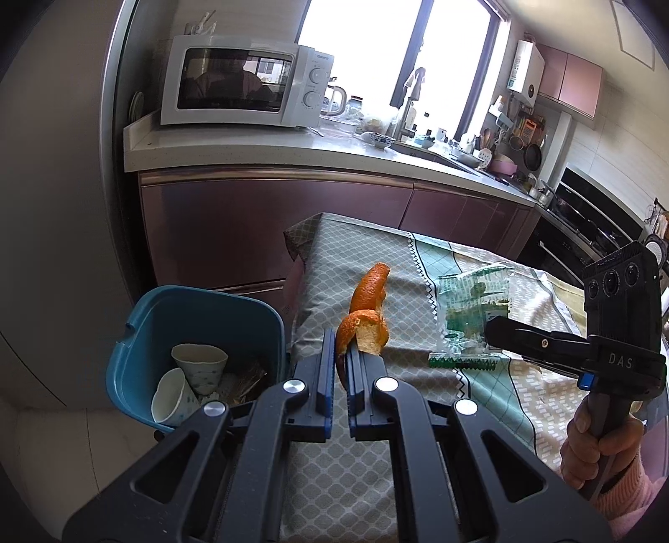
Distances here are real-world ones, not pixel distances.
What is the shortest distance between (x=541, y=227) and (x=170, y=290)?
2.013m

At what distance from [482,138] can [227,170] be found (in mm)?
1809

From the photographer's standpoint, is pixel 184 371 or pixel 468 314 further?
pixel 184 371

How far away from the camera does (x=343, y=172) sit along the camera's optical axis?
0.583 m

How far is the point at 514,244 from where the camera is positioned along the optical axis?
61.03 inches

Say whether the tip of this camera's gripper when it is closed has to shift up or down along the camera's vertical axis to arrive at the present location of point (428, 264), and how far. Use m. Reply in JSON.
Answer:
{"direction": "up", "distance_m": 0.044}

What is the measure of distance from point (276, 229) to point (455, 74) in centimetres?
168.7

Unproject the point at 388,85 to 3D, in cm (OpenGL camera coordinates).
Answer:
(27.4, 100.3, -112.0)

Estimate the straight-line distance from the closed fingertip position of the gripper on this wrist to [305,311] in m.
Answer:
0.141

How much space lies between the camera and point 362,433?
67 millimetres

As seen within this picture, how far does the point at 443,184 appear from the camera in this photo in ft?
2.577

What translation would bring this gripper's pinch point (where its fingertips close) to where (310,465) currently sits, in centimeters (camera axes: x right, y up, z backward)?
(-1.9, -10.1, -1.0)

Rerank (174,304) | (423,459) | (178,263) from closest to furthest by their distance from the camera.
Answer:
1. (423,459)
2. (174,304)
3. (178,263)

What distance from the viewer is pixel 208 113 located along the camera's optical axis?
49.4 cm

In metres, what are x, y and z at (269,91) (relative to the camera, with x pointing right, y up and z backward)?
(-0.175, 0.457, -0.527)

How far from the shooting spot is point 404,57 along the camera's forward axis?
102.6 cm

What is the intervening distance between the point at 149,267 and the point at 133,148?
1.001ft

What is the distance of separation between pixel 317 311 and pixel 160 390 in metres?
0.254

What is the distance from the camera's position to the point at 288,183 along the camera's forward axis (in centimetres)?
52.9

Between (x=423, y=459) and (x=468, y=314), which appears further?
(x=468, y=314)

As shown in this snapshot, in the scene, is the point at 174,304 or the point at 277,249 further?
the point at 277,249

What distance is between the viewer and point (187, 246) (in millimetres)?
500

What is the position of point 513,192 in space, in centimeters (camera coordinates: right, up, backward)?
(101.2, 44.8, -118.8)

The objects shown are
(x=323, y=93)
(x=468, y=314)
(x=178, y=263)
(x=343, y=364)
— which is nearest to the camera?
(x=343, y=364)

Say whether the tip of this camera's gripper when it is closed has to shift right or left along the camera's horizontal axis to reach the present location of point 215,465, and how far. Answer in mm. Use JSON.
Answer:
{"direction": "left", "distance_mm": 33}

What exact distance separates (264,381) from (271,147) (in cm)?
42.1

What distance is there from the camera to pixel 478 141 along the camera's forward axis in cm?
148.7
